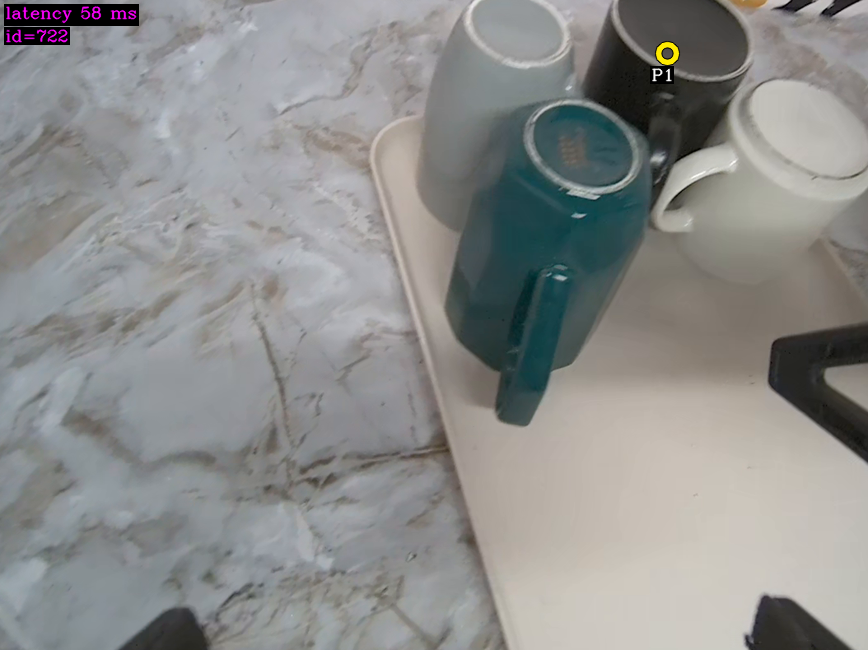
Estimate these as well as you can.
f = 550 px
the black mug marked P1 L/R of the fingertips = right
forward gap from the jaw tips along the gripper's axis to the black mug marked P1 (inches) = 9
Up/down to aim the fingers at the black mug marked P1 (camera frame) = up
